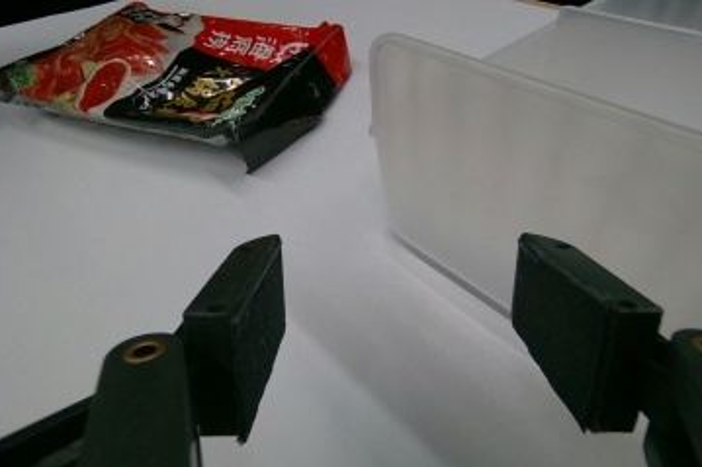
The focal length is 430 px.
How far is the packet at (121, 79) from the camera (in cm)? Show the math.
Actual size: about 22.3 cm
Opposite edges: (0, 66), (330, 102)
Apparent size = sqrt((330 - 0)^2 + (102 - 66)^2) = 332 px
Depth = focal length * actual size / apparent size = 430 * 22.3 / 332 = 28.9 cm
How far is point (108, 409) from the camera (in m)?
0.051
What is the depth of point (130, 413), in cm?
5.0
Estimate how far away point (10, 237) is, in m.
0.203
